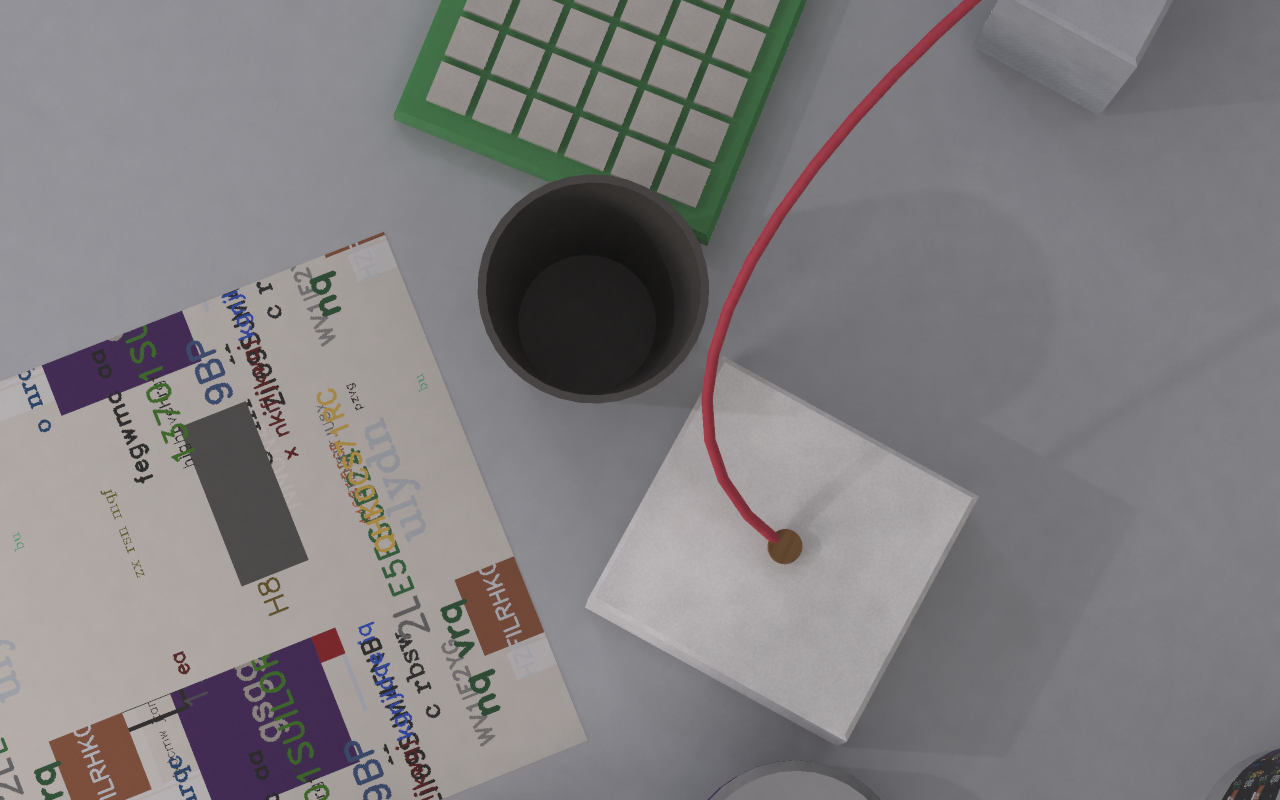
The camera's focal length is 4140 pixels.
[INFO] depth to the cup located at [593, 288]: 1.58 m.
[INFO] the spot at pixel [936, 501] camera distance: 1.54 m.
[INFO] the spot at pixel [657, 317] distance from lens: 1.58 m.
[INFO] the spot at pixel [2, 579] depth value: 1.57 m.
[INFO] distance from camera to the spot at pixel [1125, 236]: 1.60 m.
